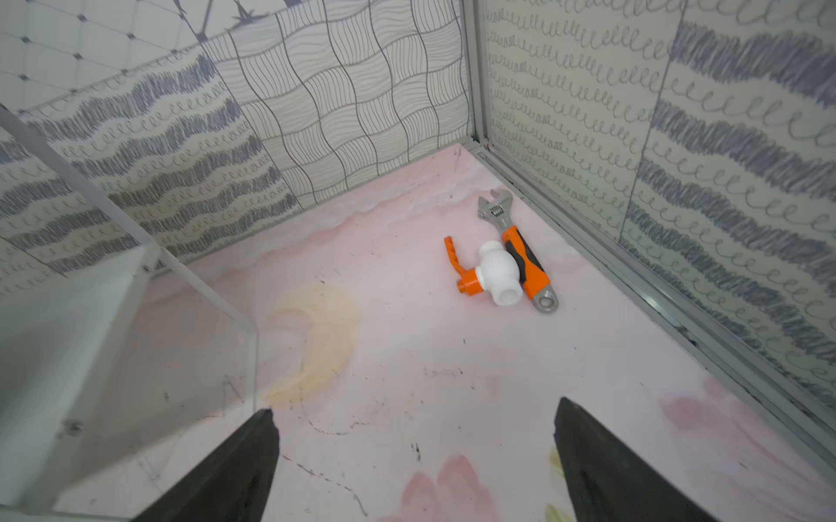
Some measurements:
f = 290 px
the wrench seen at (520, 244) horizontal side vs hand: right
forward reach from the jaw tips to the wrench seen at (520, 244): 10.4 in
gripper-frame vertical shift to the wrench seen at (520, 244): down by 2.4 in
